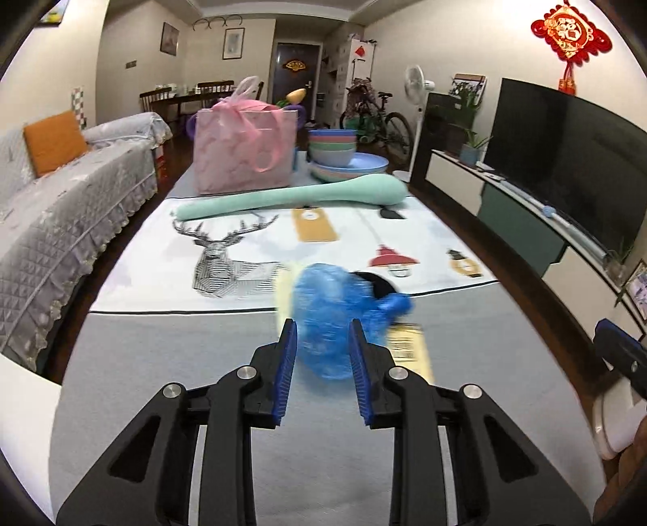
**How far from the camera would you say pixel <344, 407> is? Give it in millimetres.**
180 mm.

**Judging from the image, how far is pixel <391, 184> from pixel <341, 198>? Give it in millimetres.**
117 mm.

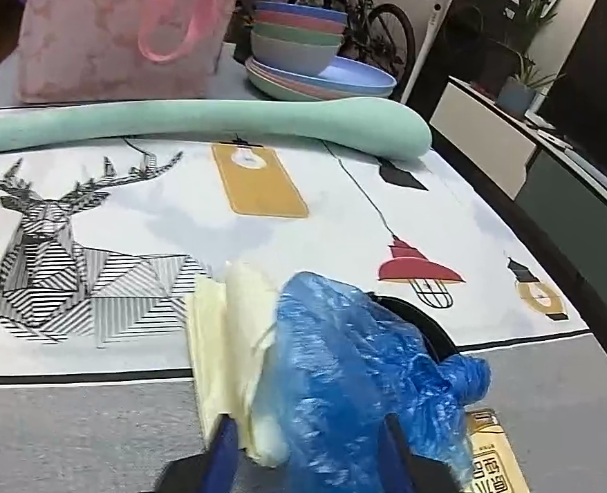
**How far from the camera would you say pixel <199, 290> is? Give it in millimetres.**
203 mm.

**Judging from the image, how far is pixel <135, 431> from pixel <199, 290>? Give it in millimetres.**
77 mm.

